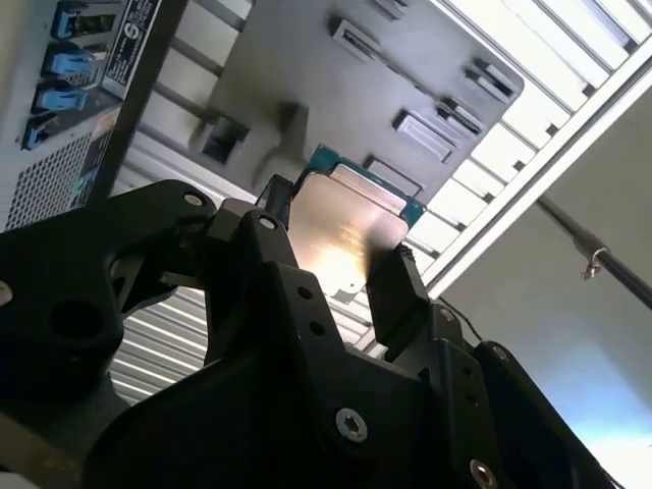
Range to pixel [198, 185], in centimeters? 38.2 cm
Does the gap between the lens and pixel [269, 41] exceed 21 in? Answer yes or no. no
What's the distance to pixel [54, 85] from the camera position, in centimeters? 20.0 cm
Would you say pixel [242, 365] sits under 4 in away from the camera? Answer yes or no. yes
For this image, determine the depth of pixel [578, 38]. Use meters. 0.321 m
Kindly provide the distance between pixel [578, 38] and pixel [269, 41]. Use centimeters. 24.8 cm
